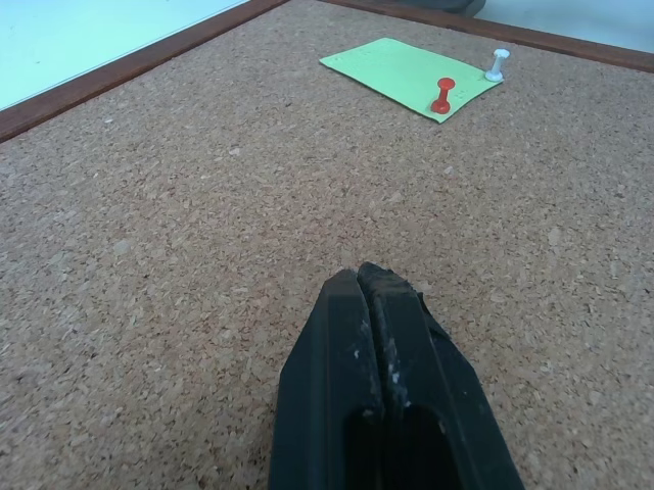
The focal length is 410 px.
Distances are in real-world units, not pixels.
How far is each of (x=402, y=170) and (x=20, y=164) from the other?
0.446 ft

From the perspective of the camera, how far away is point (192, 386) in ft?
0.294

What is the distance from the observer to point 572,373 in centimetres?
9.2

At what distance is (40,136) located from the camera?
0.153m

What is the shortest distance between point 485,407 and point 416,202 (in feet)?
0.261

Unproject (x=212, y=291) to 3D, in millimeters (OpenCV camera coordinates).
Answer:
(-30, 11, 106)

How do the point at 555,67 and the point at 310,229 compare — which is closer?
the point at 310,229

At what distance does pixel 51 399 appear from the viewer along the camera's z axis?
0.286 feet

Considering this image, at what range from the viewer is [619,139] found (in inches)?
6.10

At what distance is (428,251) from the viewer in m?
0.116

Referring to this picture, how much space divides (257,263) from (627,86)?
0.192 metres

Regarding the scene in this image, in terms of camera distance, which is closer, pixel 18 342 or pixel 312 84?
pixel 18 342

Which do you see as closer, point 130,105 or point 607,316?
point 607,316

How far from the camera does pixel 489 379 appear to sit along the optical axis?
9.1 cm

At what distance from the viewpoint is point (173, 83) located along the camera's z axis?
182mm

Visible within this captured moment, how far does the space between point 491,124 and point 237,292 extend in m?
0.123

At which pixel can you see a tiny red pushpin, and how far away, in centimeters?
[442, 94], 16.3 centimeters

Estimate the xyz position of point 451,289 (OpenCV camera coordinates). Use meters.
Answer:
(0.033, 0.011, 0.107)
